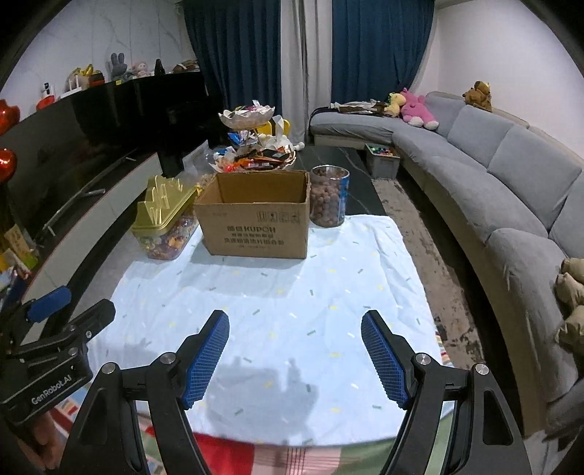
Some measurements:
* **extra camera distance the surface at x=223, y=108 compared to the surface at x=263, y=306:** 187.4 cm.
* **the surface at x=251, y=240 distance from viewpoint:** 47.6 cm.
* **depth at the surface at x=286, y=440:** 23.9 cm.
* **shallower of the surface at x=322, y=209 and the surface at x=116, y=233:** The surface at x=322, y=209.
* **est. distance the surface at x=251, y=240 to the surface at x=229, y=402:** 32.3 cm.
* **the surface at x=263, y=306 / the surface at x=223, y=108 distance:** 278.8 cm.
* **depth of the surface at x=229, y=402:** 28.1 cm.
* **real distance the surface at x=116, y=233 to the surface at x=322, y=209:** 145.5 cm.
